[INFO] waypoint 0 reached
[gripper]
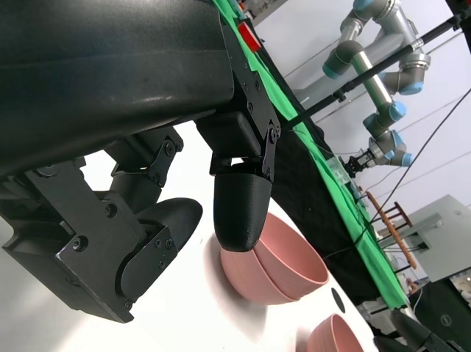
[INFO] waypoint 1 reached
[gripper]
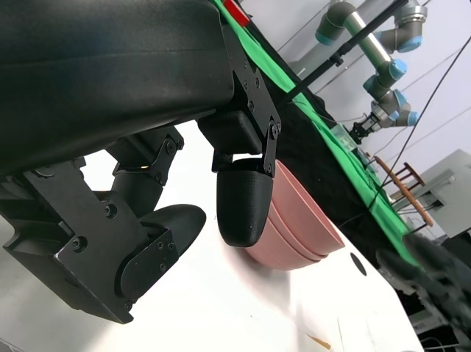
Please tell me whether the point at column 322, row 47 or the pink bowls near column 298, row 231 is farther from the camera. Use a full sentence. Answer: Looking at the point at column 322, row 47 and the pink bowls near column 298, row 231, the one further back is the point at column 322, row 47.
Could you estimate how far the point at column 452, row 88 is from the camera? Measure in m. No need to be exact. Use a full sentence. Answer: Relative to the camera, the point at column 452, row 88 sits at a depth of 2.1 m.
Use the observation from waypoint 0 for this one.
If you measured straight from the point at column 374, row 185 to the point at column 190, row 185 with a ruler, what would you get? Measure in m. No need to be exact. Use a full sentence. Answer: The point at column 374, row 185 and the point at column 190, row 185 are 2.2 m apart.
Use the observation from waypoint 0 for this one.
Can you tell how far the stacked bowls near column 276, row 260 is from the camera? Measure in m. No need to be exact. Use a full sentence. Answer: The stacked bowls near column 276, row 260 appear at a camera distance of 0.3 m.
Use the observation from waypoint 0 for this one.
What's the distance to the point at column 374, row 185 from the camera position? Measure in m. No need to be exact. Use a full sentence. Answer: The picture puts the point at column 374, row 185 at a depth of 2.2 m.
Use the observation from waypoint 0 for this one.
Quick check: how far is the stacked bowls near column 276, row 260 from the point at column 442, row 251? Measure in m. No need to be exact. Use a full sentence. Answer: distance from the stacked bowls near column 276, row 260 to the point at column 442, row 251 is roughly 1.7 m
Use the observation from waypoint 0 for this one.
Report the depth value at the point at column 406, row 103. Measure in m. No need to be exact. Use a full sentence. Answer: As far as I can tell, the point at column 406, row 103 is 2.1 m from the camera.
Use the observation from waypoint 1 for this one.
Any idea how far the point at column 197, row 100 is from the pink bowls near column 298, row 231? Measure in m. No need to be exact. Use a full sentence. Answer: Between the point at column 197, row 100 and the pink bowls near column 298, row 231, the distance is 0.2 m.
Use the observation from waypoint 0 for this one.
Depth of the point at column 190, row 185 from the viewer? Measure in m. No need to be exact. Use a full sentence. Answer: The point at column 190, row 185 is at a depth of 0.4 m.
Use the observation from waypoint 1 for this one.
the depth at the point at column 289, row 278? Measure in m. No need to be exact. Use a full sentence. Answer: Measured from the camera, the point at column 289, row 278 is 0.4 m away.
